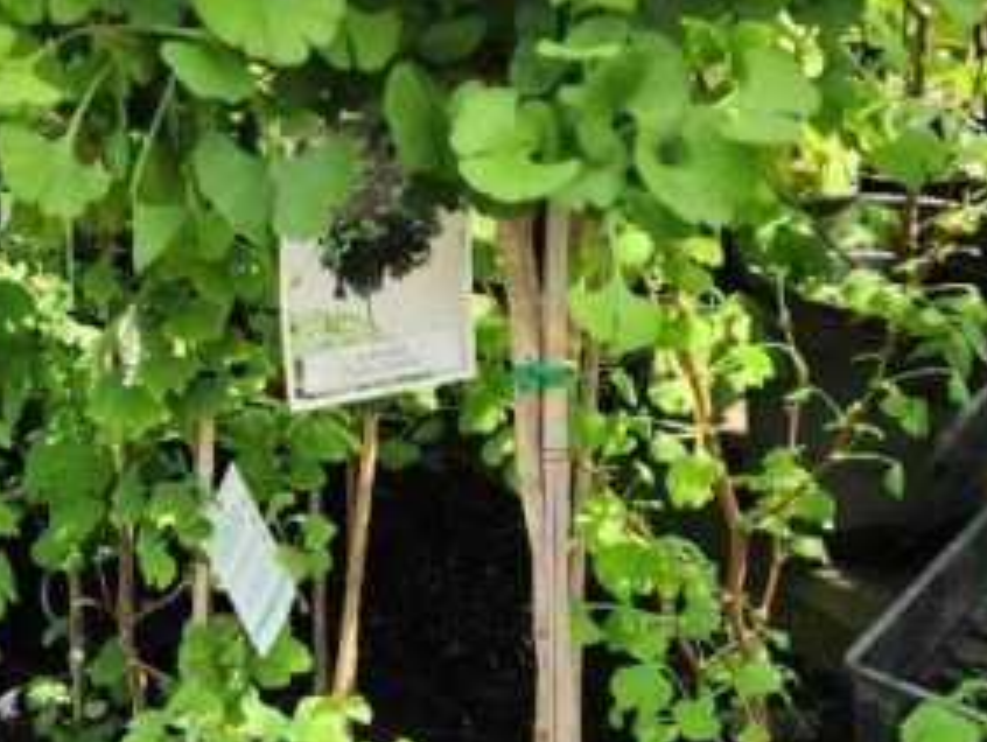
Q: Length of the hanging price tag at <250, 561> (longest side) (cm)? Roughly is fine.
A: Approximately 11 cm.
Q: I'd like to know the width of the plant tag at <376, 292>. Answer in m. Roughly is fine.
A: Best guess: 0.11 m.
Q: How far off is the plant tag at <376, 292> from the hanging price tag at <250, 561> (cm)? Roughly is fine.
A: Just about 23 cm.
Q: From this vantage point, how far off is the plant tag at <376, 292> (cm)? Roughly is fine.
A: Roughly 142 cm from the viewpoint.
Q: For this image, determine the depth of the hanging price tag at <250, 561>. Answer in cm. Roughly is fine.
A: The hanging price tag at <250, 561> sits about 157 cm away.
